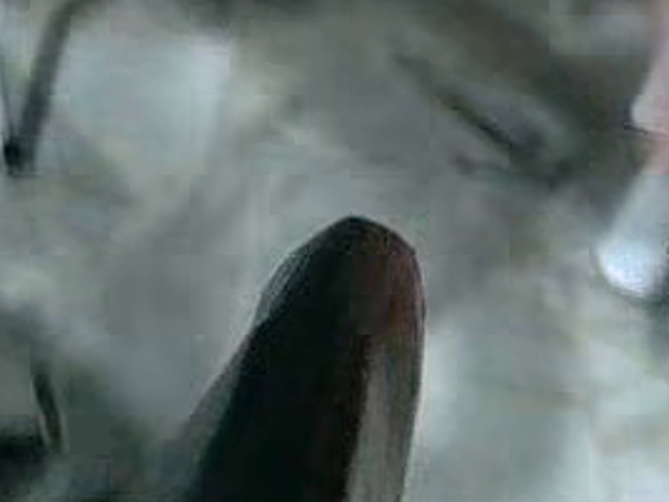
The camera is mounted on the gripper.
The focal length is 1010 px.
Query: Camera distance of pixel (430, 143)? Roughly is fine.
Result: It's roughly 103 cm from the lens.
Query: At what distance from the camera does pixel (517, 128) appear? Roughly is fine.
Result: 103 cm.
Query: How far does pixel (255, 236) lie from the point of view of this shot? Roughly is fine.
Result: 98 cm, roughly.
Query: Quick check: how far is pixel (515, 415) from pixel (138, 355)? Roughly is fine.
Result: That's roughly 33 cm.
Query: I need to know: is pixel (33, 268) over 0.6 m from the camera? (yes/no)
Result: Yes.
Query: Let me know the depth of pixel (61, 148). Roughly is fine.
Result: Somewhere near 104 cm.
